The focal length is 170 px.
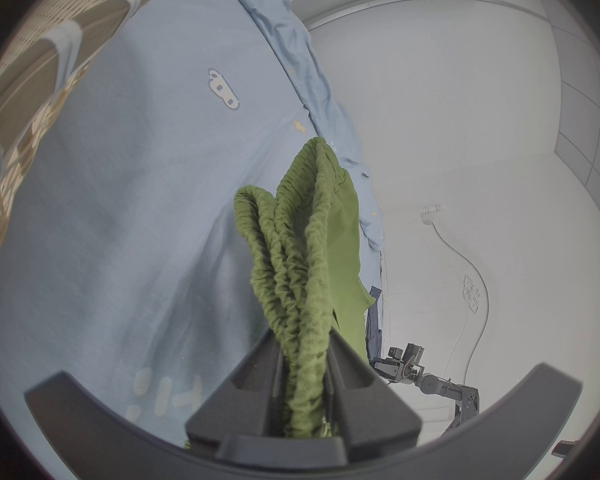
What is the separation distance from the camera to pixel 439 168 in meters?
1.356

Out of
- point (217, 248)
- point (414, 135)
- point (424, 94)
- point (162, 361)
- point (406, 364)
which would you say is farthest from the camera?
point (414, 135)

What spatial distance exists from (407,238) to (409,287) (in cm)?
37.9

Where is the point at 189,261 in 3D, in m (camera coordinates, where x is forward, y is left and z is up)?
(0.097, 0.068, -0.014)

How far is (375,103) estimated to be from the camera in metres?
1.056

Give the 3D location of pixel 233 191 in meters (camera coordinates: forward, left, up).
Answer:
(0.138, 0.056, 0.041)

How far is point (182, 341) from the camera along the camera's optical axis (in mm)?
80

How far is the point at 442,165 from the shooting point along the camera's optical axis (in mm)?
1312

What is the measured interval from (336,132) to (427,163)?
1.507 m

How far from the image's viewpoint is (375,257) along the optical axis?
91.6cm

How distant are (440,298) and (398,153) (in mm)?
1258

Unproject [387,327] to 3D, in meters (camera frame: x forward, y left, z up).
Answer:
(0.892, -0.511, -0.520)

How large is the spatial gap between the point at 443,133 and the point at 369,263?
1440 millimetres

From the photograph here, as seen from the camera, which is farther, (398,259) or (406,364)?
(398,259)

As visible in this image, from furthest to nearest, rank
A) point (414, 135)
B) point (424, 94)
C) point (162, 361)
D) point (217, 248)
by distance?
point (414, 135)
point (424, 94)
point (217, 248)
point (162, 361)

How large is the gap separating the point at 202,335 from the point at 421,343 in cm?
109.8

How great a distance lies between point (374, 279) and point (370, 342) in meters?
0.332

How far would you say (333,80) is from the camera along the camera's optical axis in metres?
0.982

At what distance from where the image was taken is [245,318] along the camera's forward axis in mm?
127

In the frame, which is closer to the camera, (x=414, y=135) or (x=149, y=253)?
(x=149, y=253)

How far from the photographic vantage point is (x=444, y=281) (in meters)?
0.849

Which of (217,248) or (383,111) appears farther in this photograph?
(383,111)

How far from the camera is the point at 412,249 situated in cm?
107.9
